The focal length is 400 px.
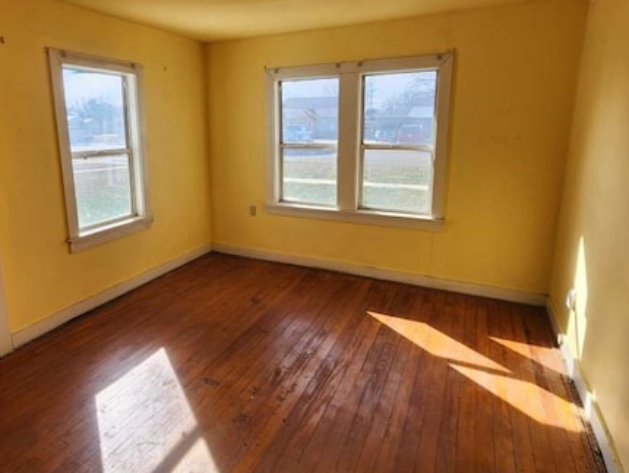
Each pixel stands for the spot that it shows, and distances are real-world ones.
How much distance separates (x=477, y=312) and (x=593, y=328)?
3.77 feet

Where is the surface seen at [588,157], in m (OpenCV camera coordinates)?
(1.71, -0.52, 2.73)

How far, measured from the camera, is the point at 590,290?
250cm

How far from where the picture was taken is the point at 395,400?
2466 millimetres

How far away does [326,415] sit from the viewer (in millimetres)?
2311

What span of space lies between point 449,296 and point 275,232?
1.85 meters

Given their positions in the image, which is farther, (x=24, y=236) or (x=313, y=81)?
(x=313, y=81)

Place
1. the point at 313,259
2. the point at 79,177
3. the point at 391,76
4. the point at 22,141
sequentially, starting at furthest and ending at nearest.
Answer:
the point at 313,259 → the point at 391,76 → the point at 79,177 → the point at 22,141

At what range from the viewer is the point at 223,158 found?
4.48 m

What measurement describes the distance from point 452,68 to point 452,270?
177 centimetres

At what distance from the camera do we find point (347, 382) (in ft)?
8.52

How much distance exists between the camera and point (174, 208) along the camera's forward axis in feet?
13.6

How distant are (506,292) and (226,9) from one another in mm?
3308

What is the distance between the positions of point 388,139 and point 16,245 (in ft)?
10.3

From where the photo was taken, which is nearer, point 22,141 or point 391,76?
point 22,141

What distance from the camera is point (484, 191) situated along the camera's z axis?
3.58 meters

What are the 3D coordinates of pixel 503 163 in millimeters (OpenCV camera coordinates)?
(1527, -622, 3469)

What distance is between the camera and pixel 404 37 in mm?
3445

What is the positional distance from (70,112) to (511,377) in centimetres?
355

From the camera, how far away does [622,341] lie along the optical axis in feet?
6.65

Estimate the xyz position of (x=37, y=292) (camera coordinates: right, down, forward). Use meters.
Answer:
(-2.05, 0.41, 2.80)

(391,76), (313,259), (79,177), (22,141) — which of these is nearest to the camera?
(22,141)
